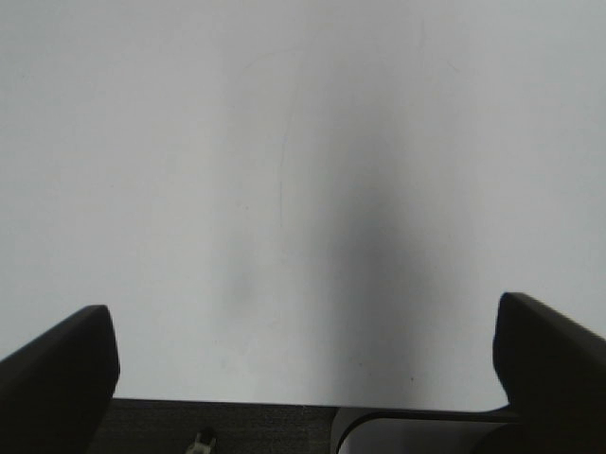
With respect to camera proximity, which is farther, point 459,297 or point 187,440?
point 187,440

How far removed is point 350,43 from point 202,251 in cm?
18.1

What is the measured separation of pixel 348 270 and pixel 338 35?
0.168 m

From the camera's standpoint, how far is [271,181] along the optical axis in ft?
1.067

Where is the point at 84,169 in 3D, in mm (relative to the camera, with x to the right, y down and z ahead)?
(-150, -25, 326)

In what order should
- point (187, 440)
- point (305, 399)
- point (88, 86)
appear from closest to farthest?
point (305, 399), point (88, 86), point (187, 440)

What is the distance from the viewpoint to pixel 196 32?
0.338 metres

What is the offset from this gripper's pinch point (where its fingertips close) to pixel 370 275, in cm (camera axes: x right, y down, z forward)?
(4.7, 1.5, 19.7)

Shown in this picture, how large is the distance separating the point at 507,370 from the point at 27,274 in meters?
0.309

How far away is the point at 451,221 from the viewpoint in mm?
322

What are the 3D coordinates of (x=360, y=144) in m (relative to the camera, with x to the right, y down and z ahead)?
(0.042, -0.044, 0.329)

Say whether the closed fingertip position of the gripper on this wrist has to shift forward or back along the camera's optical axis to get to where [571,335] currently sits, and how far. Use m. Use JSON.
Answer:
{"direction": "back", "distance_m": 0.026}

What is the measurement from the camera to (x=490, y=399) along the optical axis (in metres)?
0.308

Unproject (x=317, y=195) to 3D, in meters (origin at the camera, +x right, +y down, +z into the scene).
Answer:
(0.011, -0.008, 0.324)

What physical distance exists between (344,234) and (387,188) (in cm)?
4.4

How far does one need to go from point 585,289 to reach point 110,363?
1.024 feet

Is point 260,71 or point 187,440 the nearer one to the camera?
point 260,71

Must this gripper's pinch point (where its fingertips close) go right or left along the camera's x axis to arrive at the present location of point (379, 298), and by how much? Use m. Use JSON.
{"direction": "right", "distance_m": 0.053}

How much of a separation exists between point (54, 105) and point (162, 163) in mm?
87

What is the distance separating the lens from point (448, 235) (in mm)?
321

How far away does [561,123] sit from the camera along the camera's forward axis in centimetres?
33.1

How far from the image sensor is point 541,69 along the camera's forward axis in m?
0.335

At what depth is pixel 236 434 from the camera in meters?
1.117

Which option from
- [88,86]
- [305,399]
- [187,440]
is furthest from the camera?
[187,440]

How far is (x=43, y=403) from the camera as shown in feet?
0.293

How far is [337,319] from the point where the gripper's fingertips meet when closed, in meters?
0.199
